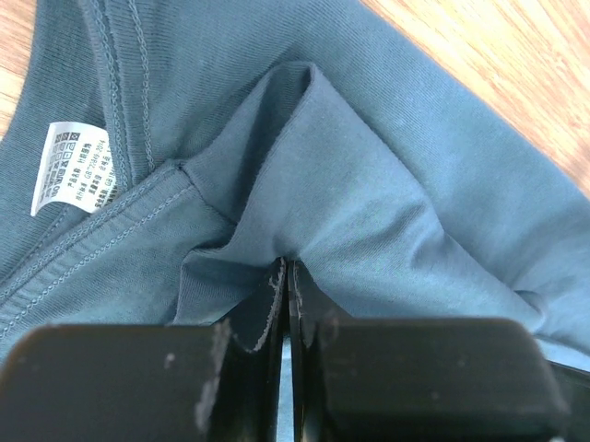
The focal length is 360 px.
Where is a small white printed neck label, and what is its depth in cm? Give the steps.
Location: (75, 166)
Edges: (69, 122), (73, 206)
Size in the image = √((73 - 69)² + (206 - 122)²) = 84 px
Actual size ≈ 2.6 cm
Depth = focal length · actual size / size in the image = 360 · 2.6 / 84 = 11.1 cm
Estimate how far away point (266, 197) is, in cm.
12.7
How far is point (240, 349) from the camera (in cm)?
4.1
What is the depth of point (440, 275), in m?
0.17
